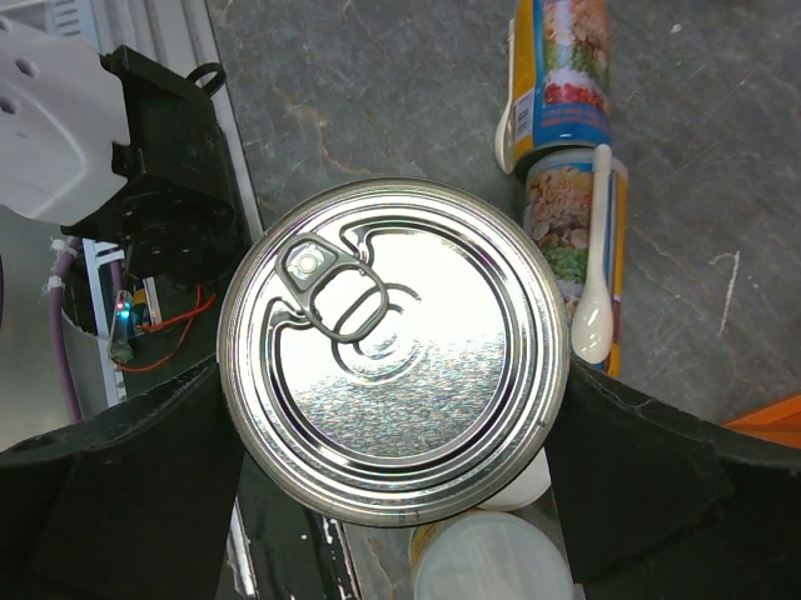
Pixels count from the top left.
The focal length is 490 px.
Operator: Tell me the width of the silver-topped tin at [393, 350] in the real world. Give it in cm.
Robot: 8.2 cm.
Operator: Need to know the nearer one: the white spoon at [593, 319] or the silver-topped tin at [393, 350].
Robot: The silver-topped tin.
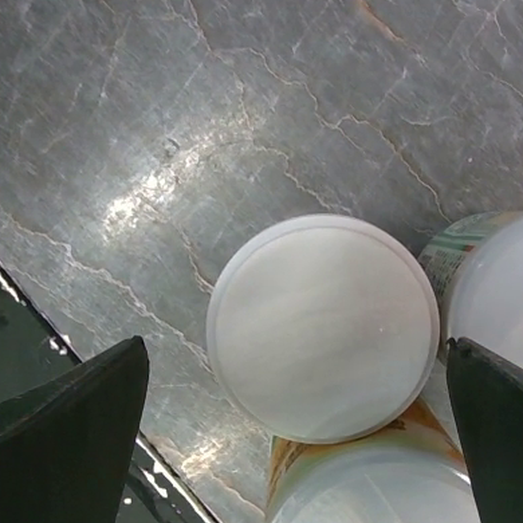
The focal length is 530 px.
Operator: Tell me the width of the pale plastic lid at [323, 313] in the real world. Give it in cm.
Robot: 6.5 cm.
